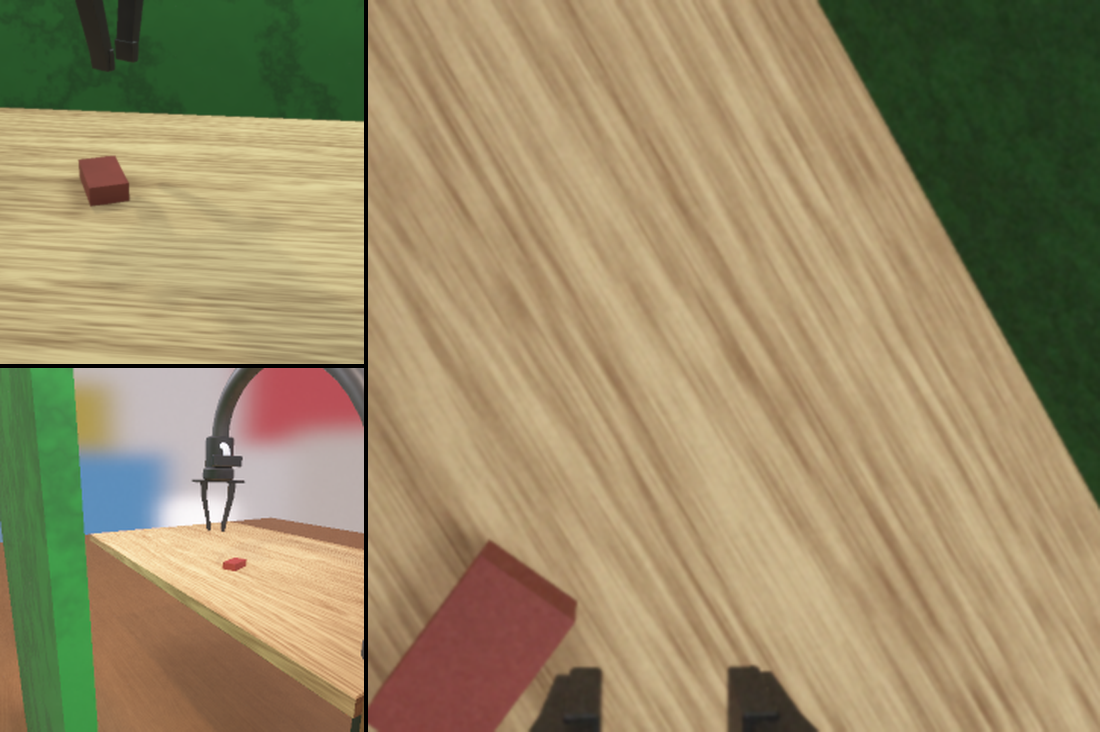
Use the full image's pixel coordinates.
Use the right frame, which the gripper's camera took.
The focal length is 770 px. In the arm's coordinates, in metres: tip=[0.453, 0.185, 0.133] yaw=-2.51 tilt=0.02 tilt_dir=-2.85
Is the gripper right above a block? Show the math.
Block: at (476, 649)
Where the gripper would land: (638, 562)
Error right in the image: about -0.053 m
Error up in the image: about -0.022 m
Image right, in the arm's axes = (cos(yaw), sin(yaw)) = (cos(-2.51), sin(-2.51)) = (-0.807, -0.590)
Image up, in the arm's axes = (-sin(yaw), cos(yaw)) = (0.590, -0.807)
Move = error right * image right + error up * image up = -0.053 * (-0.807, -0.590) + (-0.022) * (0.590, -0.807) = (0.030, 0.049) m
New position = tip + move = (0.453, 0.185) + (0.030, 0.049) = (0.483, 0.234) m
Distance to move = sqrt(0.030^2 + 0.049^2) = 0.057 m
Lined up (within 0.02 m)? 0.057 >= 0.02, so no
